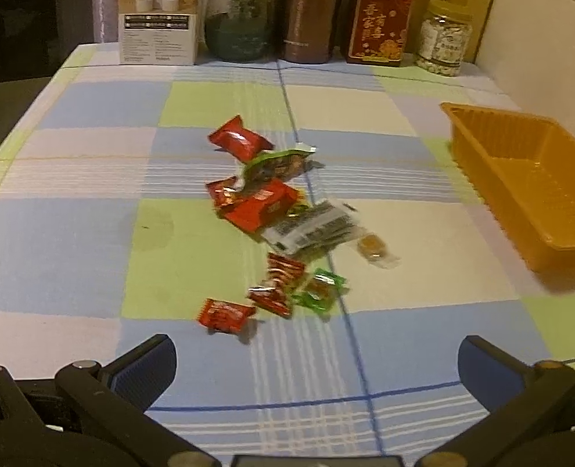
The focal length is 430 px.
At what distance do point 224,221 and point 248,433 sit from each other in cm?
20.8

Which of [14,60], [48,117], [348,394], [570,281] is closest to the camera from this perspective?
[348,394]

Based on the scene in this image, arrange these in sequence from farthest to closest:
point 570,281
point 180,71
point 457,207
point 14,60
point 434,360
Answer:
point 14,60 → point 180,71 → point 457,207 → point 570,281 → point 434,360

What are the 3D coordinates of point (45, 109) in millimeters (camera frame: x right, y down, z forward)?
(-352, -177, 539)

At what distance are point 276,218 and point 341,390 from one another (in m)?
0.177

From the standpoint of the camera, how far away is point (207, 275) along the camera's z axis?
0.359 metres

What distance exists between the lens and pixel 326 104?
2.048 ft

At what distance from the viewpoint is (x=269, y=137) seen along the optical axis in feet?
1.765

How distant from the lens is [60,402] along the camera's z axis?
0.082m

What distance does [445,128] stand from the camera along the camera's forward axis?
2.001ft

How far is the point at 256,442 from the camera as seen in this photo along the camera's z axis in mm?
256

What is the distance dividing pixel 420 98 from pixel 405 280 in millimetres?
426

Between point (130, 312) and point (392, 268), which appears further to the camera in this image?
point (392, 268)

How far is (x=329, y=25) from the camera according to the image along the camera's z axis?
707mm

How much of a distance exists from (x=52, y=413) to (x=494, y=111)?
1.958 feet

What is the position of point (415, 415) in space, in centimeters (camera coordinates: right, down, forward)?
(8.9, 12.8, 27.7)

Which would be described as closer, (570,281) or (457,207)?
(570,281)

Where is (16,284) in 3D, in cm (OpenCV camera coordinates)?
(-23.4, 4.4, 32.0)

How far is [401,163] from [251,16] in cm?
37.3

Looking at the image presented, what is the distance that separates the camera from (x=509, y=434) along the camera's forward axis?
0.209 feet

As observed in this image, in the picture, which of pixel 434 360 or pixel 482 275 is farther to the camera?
pixel 482 275

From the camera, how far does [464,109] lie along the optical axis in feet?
1.699

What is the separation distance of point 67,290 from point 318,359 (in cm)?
21.1
